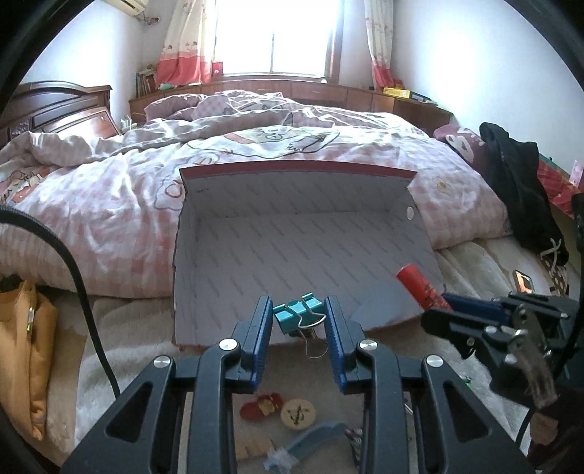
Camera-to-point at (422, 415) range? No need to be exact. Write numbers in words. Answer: Five centimetres
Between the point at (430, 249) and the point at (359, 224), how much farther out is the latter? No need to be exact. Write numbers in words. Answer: Six centimetres
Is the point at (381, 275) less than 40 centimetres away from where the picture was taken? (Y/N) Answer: Y
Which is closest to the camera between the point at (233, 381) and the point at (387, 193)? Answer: The point at (233, 381)
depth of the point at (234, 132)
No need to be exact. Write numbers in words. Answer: Forty-one centimetres
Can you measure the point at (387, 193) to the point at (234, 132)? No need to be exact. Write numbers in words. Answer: Thirty-three centimetres
